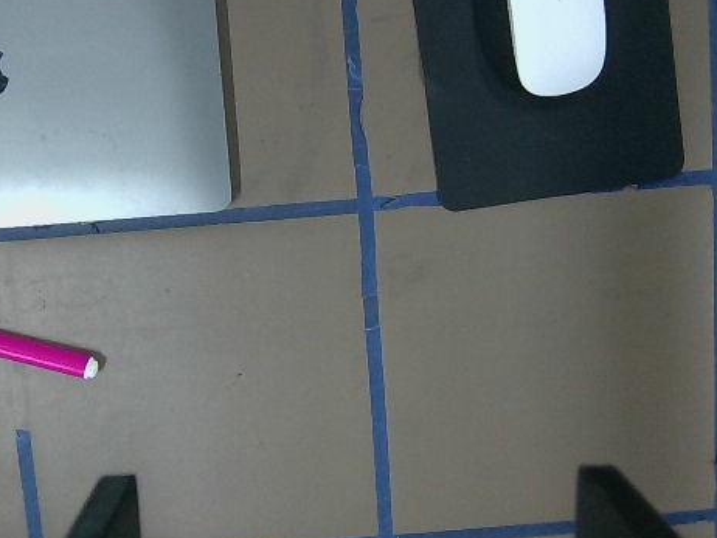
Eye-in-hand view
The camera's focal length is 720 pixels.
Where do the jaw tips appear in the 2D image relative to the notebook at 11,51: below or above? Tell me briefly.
In the 2D image, the jaw tips are below the notebook at 11,51.
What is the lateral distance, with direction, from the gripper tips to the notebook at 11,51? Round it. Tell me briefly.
Relative to the jaws, the side-to-side position of the notebook at 11,51 is 20 centimeters left.
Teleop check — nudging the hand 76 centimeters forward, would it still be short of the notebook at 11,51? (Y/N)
N
